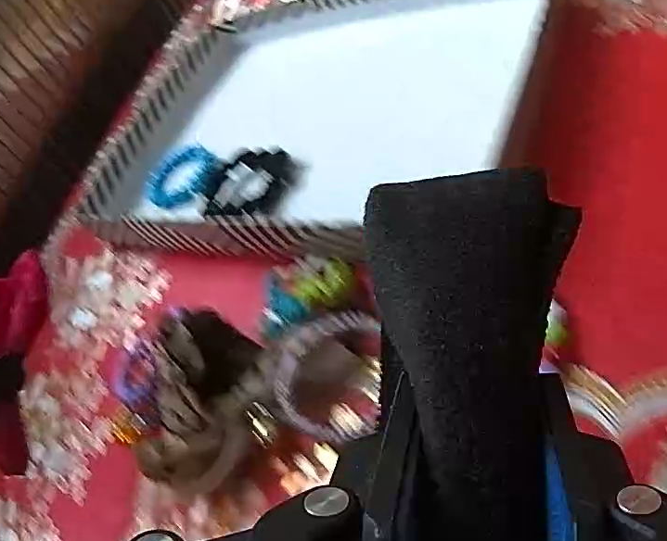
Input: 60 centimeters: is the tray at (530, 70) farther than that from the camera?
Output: No.
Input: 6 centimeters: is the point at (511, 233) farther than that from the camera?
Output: Yes.
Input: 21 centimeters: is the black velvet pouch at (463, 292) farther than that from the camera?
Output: No.
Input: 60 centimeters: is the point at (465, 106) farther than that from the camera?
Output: No.
